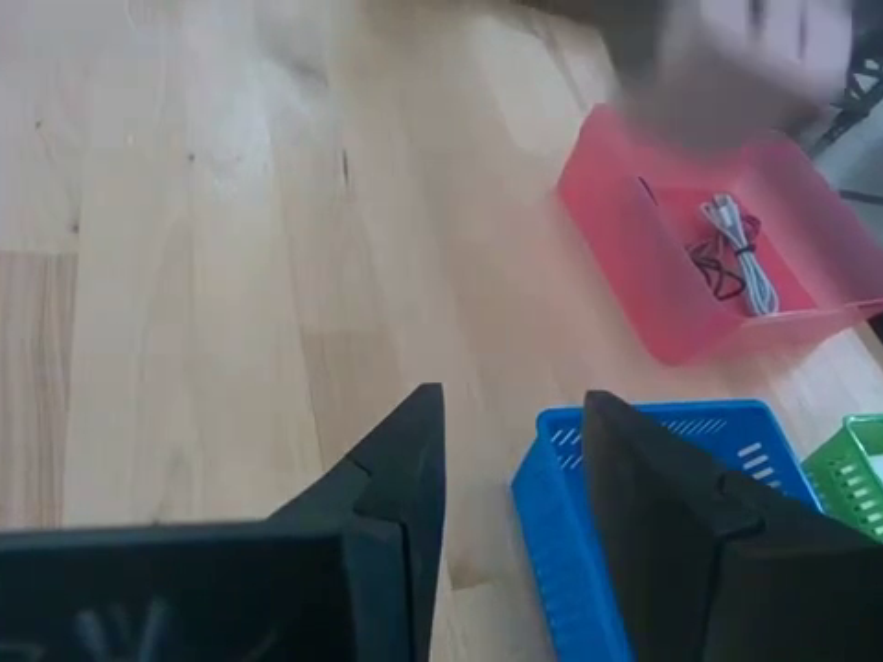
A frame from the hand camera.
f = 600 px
* **finger alignment to the blue bin at (x=731, y=429):** right by 12.8 cm, down by 11.0 cm
* **forward gap from fingertips along the gripper's pointing direction to the blue bin at (x=731, y=429):** 18.9 cm
